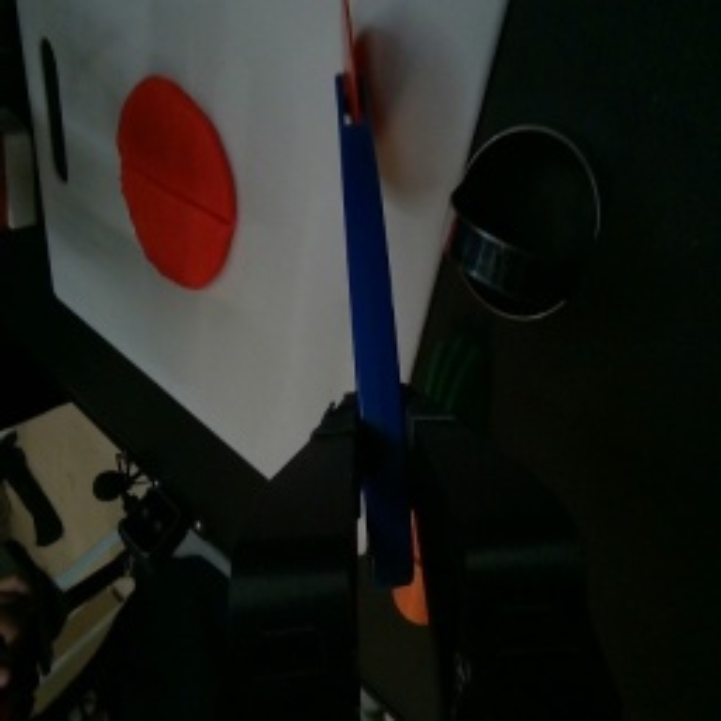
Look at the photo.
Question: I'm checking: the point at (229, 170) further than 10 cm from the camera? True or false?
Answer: true

